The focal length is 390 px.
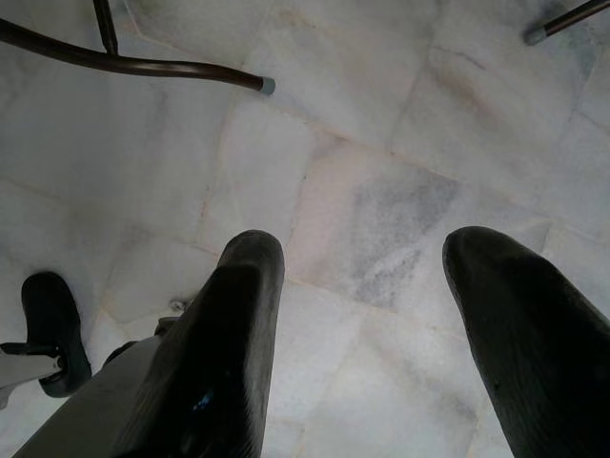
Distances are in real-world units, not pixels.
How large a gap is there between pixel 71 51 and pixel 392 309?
1.960 ft

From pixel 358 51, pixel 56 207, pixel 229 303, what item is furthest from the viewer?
pixel 358 51

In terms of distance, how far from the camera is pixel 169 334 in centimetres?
6.4

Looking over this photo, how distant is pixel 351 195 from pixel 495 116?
1.019 feet

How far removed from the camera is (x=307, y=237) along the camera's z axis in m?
0.663

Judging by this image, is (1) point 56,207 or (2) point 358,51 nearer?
(1) point 56,207

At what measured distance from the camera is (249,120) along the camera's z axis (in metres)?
0.651

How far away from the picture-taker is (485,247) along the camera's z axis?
87 mm

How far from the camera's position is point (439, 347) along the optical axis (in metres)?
0.677

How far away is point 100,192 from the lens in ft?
2.039

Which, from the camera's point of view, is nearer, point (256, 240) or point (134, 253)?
point (256, 240)

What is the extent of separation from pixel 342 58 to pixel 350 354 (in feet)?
1.690

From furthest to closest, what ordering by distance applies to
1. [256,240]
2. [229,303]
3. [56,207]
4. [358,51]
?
[358,51] → [56,207] → [256,240] → [229,303]

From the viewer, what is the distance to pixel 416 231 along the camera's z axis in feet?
2.211

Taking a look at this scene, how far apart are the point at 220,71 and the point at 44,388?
56.5cm

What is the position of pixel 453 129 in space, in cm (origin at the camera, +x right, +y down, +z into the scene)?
(26.5, -17.2, 69.8)

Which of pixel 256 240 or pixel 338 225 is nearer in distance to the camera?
pixel 256 240

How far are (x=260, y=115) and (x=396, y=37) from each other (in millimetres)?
281

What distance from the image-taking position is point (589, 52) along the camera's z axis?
0.724 m

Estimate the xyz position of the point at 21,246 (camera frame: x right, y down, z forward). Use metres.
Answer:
(-0.459, 0.036, 0.608)

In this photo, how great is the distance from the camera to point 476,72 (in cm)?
70.2

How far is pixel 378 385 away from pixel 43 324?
55.3 cm

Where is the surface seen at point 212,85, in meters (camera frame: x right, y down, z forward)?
(-0.160, -0.232, 0.642)
